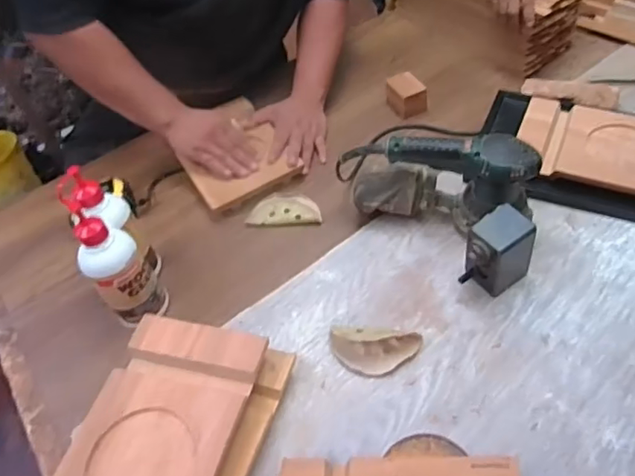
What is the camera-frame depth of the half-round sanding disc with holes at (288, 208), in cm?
90.7
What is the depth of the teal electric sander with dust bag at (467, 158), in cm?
81.5
